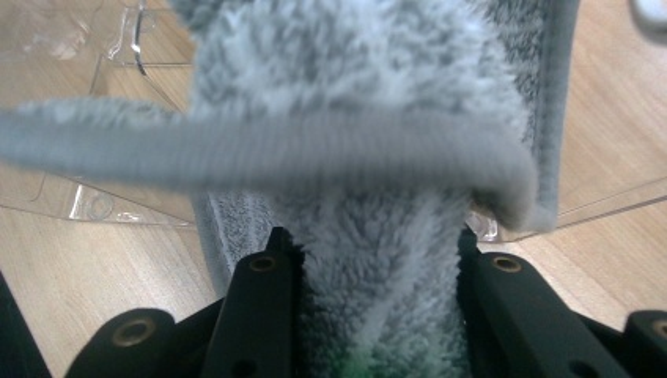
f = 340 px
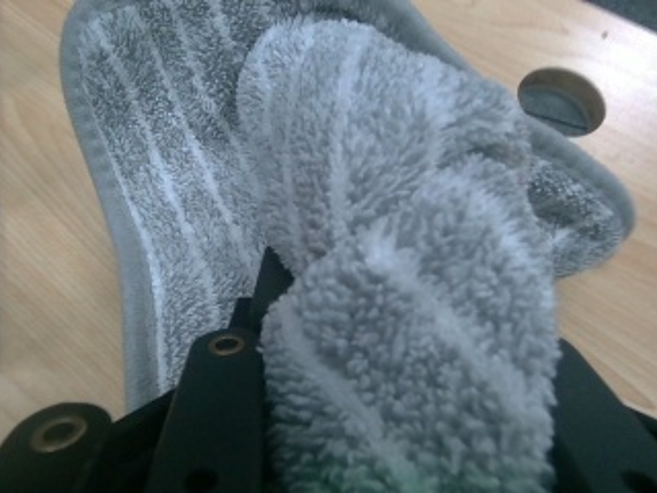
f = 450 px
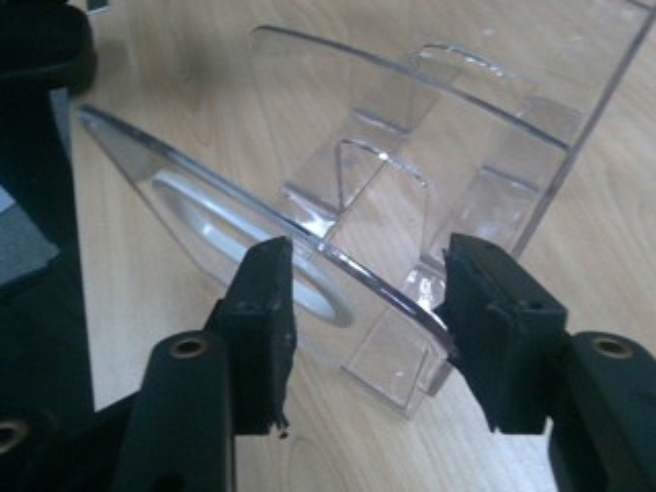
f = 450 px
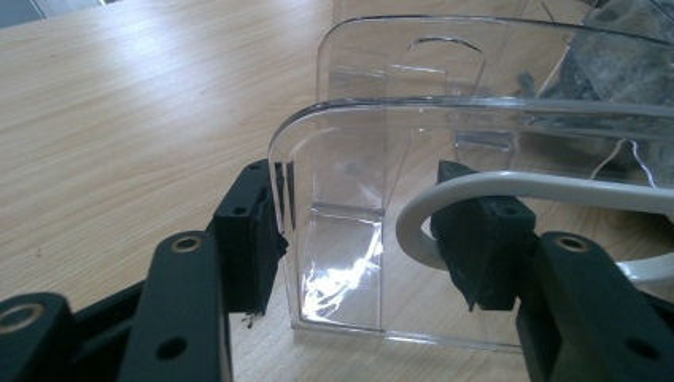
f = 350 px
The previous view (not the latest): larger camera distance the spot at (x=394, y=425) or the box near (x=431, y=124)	The box near (x=431, y=124)
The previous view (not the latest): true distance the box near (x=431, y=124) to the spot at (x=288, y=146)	10.2 centimetres
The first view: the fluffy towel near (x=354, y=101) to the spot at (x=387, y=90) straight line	0.7 centimetres
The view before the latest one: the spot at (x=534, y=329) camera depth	7.2 centimetres
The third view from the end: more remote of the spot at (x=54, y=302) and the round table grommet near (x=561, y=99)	The round table grommet near (x=561, y=99)
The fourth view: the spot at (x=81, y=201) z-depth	22.0 centimetres
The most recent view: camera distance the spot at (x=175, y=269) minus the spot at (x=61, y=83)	-22.4 centimetres
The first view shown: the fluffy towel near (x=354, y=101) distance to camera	6.6 centimetres
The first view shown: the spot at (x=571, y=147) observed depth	18.2 centimetres
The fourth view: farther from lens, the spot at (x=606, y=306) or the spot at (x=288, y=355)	The spot at (x=288, y=355)
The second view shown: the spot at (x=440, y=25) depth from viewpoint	27.9 centimetres
